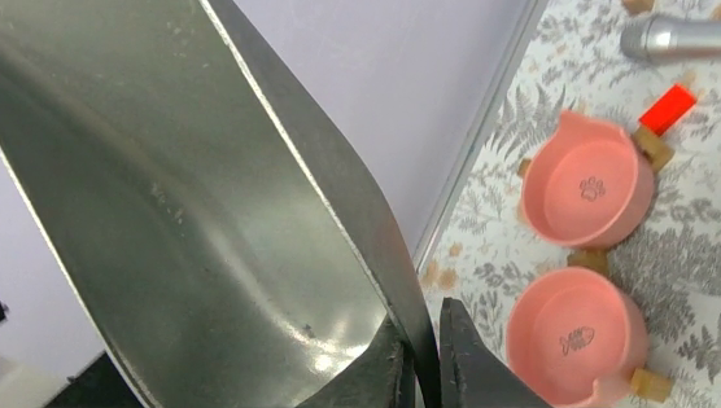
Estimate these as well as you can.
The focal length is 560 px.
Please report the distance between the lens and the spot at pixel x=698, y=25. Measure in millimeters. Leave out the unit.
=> 493
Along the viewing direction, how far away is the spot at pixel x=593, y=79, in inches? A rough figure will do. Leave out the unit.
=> 24
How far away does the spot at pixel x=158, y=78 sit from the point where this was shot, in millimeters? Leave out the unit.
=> 129
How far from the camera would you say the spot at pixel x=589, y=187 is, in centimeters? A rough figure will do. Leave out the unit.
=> 54
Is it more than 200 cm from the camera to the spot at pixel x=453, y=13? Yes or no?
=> no
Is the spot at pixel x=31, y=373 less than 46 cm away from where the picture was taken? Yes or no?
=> yes
